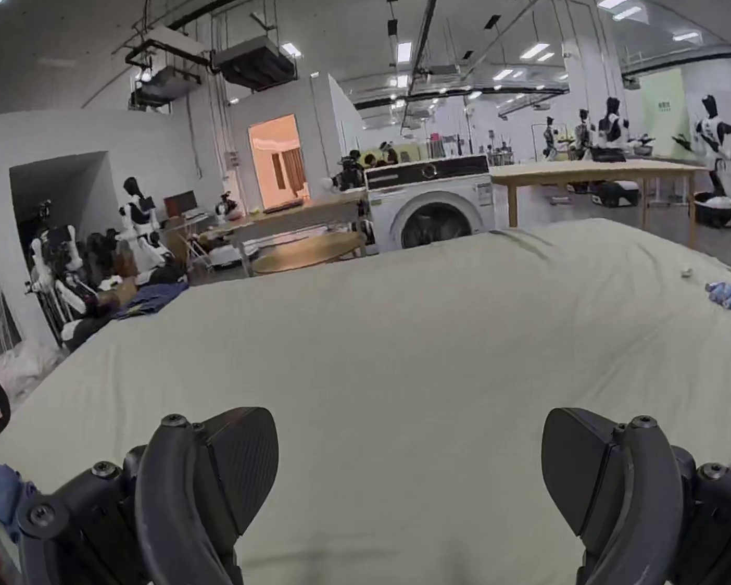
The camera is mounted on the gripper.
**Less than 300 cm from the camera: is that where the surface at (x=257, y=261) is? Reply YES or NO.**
YES

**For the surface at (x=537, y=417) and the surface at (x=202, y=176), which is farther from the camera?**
surface at (x=202, y=176)

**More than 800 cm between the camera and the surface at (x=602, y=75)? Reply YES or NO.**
NO

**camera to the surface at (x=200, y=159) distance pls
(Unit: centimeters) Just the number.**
514

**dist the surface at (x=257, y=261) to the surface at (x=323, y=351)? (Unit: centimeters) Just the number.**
155

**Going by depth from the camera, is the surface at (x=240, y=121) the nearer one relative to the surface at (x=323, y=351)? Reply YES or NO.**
NO

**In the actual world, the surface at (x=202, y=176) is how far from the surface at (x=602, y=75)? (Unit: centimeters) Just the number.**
855

